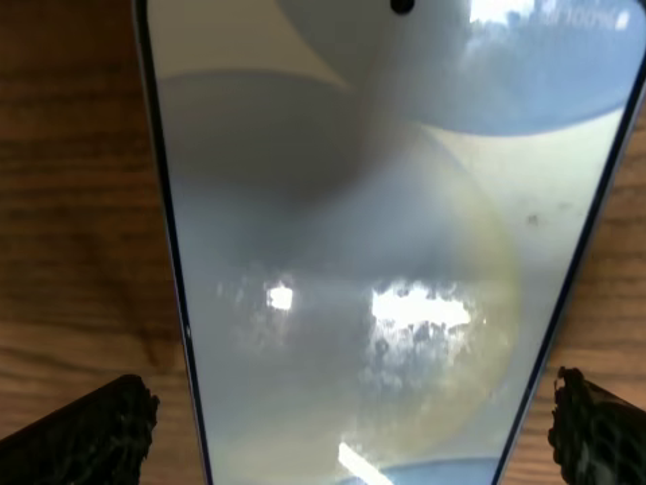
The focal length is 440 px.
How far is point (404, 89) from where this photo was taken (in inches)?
2.76

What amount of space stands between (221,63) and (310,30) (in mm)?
15

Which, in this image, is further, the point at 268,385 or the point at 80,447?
the point at 268,385

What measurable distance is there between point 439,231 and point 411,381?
4.0cm

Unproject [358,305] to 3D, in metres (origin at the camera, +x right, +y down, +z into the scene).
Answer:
(0.008, 0.013, 0.091)

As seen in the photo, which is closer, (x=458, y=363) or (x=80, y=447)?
(x=80, y=447)

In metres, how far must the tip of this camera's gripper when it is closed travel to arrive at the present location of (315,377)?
0.01

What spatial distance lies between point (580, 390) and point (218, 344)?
0.08 m

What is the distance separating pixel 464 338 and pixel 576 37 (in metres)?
0.06

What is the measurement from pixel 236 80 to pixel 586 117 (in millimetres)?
59

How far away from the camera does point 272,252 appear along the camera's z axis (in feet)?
0.29

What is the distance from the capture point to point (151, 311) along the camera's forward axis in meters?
0.10

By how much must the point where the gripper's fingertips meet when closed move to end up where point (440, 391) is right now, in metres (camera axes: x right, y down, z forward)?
(0.021, 0.002, 0.007)

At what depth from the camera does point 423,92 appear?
0.07m

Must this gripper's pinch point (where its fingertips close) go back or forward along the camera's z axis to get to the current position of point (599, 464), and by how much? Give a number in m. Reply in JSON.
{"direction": "back", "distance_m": 0.017}

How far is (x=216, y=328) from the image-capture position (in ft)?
0.32

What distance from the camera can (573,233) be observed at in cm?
8.2

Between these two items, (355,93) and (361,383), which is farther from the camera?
(361,383)

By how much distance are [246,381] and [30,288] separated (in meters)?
0.05

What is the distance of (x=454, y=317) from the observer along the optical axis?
9.2cm

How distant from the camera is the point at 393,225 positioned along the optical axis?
82 mm

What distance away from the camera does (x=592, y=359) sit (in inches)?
3.86

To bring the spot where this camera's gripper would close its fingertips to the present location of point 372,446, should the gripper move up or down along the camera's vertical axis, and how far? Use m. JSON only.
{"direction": "down", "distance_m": 0.019}

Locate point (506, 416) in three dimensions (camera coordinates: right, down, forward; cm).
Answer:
(4.7, 4.4, 10.7)

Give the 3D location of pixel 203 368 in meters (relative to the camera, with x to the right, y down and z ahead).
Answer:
(-0.028, 0.030, 0.105)
